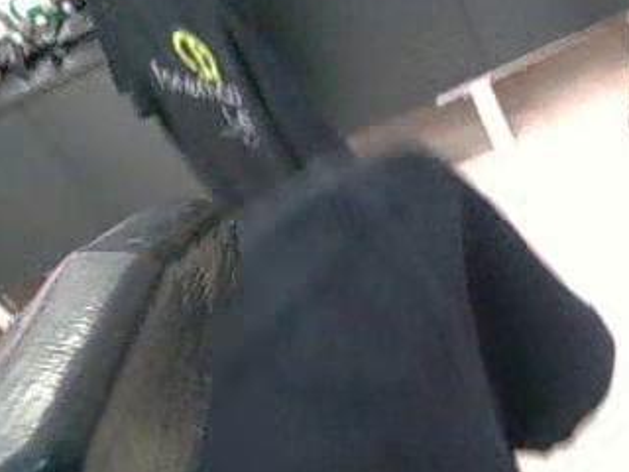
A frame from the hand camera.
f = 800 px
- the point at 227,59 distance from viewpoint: 37.3 in.
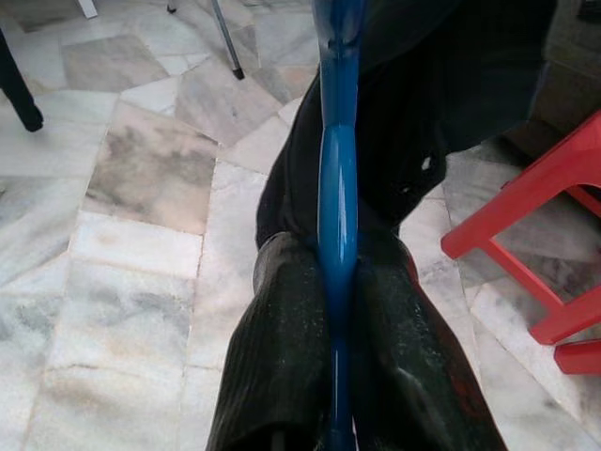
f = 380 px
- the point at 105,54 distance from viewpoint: 45.1 in.
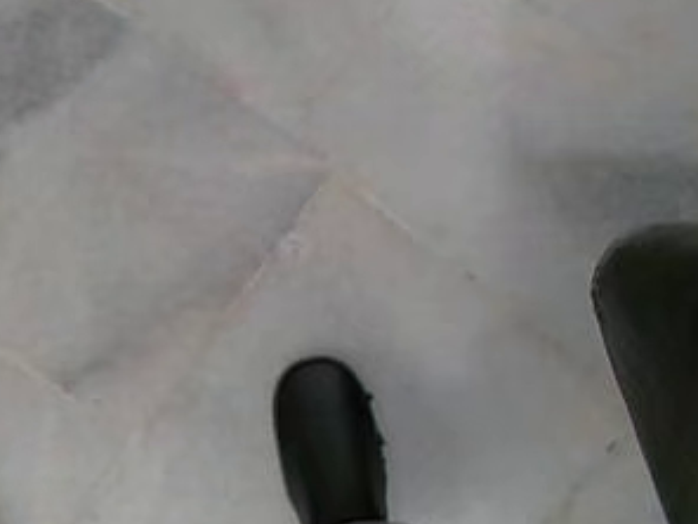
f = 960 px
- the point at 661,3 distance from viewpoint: 27.0 in.
